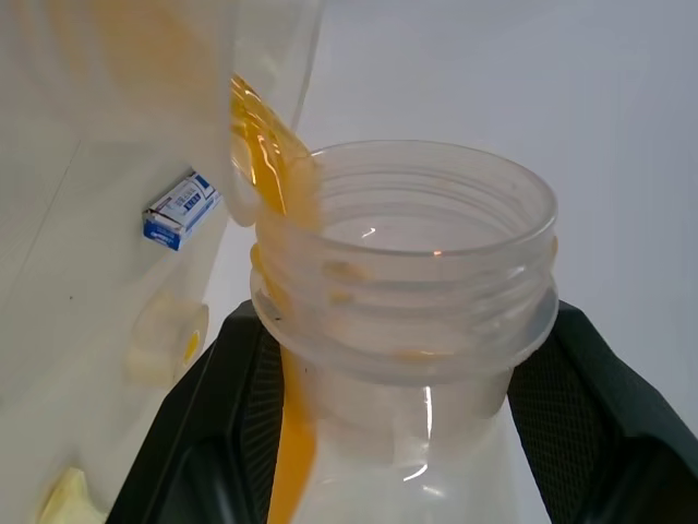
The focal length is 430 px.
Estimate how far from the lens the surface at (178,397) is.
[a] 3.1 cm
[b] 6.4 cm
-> b
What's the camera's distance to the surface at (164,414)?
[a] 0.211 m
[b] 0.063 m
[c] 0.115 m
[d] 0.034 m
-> b
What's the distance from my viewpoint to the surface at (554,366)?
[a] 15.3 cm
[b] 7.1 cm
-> b
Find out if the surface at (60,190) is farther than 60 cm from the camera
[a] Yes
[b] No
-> b
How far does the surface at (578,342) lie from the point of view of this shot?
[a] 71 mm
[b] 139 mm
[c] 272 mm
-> a
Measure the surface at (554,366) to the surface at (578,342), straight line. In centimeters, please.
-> 0.6 cm
